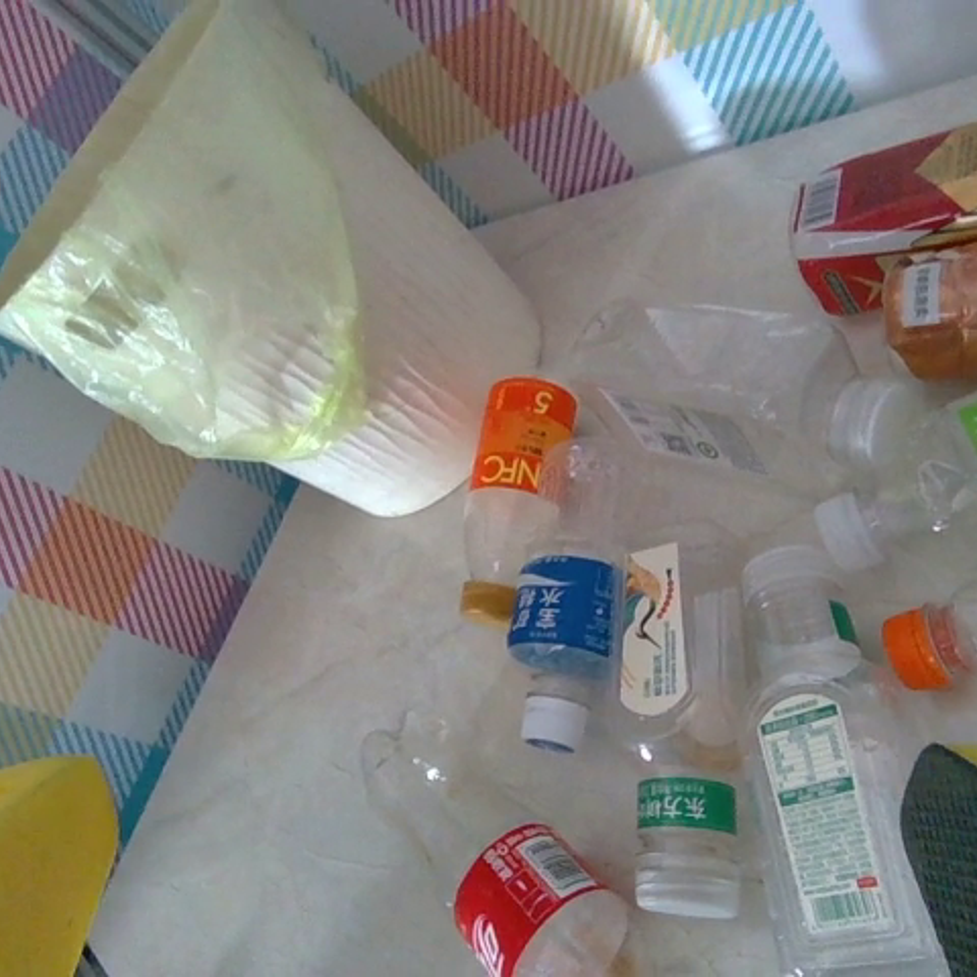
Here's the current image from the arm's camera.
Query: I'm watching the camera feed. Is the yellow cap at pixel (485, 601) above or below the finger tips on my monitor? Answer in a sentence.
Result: In the photo, the yellow cap at pixel (485, 601) is above the finger tips.
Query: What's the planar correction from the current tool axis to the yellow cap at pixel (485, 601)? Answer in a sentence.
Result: You'd move 0.3 in left and 7.3 in down.
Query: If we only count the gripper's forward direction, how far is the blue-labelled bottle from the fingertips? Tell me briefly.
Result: About 9.7 in, forward only.
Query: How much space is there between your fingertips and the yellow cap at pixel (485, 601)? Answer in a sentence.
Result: It's 14.3 in.
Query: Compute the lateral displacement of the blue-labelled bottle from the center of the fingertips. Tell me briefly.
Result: Roughly 1.2 in right.
